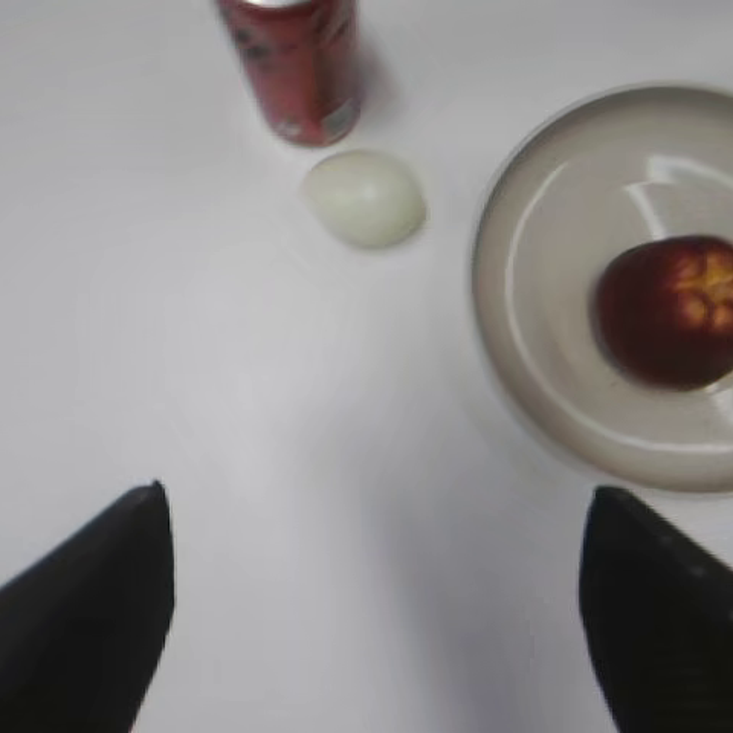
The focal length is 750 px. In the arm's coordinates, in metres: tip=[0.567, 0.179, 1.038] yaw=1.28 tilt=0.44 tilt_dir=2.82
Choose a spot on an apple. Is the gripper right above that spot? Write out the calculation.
Apple: pixel (681, 301)
Where the gripper would land: (360, 437)
Gap right in the picture ≈ 0.142 m
Gap up in the picture ≈ 0.066 m
Picture right, in the arm's axes = (cos(yaw), sin(yaw)) = (cos(1.28), sin(1.28)) = (0.287, 0.958)
Picture up, in the arm's axes = (-sin(yaw), cos(yaw)) = (-0.958, 0.287)
Move = gap right · picture right + gap up · picture up = 0.142 · (0.287, 0.958) + 0.066 · (-0.958, 0.287) = (-0.022, 0.155) m
New position = tip + move = (0.567, 0.179) + (-0.022, 0.155) = (0.545, 0.334) m
Length of the move = √((-0.022)² + 0.155²) = 0.157 m
Lined up (within 0.02 m)? 0.157 ≥ 0.02, so no
